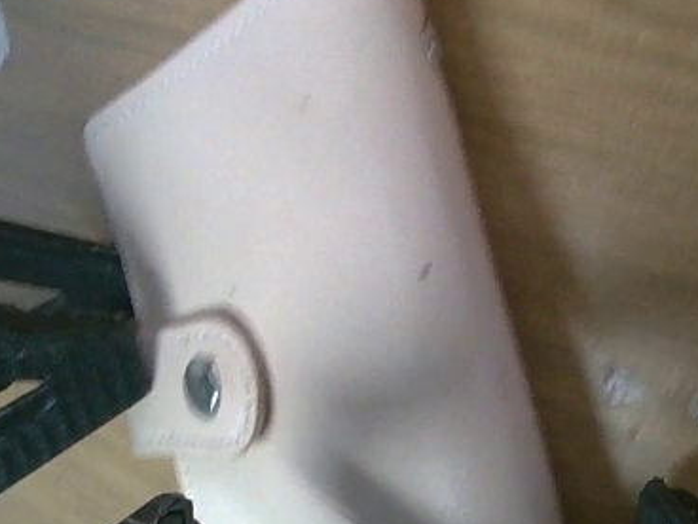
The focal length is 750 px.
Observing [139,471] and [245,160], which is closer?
[245,160]

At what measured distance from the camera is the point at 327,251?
10.1cm

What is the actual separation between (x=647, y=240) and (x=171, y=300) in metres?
0.08

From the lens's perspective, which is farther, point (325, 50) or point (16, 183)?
point (16, 183)

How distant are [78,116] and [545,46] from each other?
108mm

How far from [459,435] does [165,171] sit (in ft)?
0.22

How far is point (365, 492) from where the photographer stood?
4.00 inches

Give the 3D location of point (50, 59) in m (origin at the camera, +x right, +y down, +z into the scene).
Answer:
(-0.064, -0.044, 0.168)

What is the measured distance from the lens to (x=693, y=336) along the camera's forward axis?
87 mm

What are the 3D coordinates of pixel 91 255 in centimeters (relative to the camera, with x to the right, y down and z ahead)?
(-4.9, -0.1, 14.8)

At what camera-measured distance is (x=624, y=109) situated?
0.09m

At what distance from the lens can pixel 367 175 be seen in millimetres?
96

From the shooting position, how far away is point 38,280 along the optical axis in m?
0.15

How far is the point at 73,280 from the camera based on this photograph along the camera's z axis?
0.15 metres

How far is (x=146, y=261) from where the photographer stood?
13.3 centimetres

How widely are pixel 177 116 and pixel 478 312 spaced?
0.195 ft

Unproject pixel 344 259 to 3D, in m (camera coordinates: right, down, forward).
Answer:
(0.000, 0.000, 0.099)

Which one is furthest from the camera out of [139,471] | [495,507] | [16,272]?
[139,471]

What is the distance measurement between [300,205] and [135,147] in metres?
0.04

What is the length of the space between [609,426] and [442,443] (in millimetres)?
23

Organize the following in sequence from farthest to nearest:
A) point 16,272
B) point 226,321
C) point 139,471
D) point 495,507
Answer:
point 139,471 > point 16,272 > point 226,321 > point 495,507

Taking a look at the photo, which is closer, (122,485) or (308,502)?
(308,502)

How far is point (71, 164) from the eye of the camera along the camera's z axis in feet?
0.55
